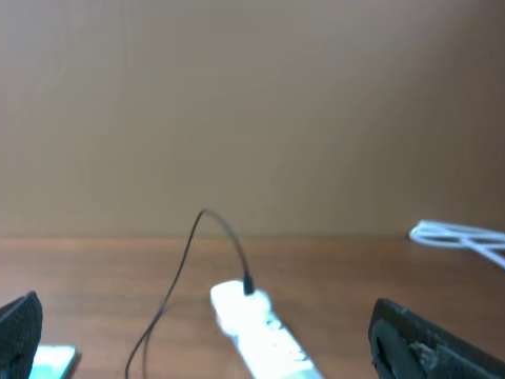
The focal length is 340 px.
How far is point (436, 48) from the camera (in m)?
0.549
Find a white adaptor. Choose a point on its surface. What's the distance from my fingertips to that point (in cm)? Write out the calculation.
Where the fingertips would meet: at (205, 314), depth ≈ 9.5 cm
White adaptor: at (276, 358), depth ≈ 40.3 cm
Forward = object depth - fingertip depth = 40.3 - 9.5 = 30.8 cm
Right of the fingertips ≈ 8.3 cm
Down from the fingertips ≈ 16.7 cm
Total distance = √(forward² + right² + down²) = √(30.8² + 8.3² + 16.7²) = 36.0 cm
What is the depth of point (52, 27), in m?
0.597
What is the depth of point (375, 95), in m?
0.587
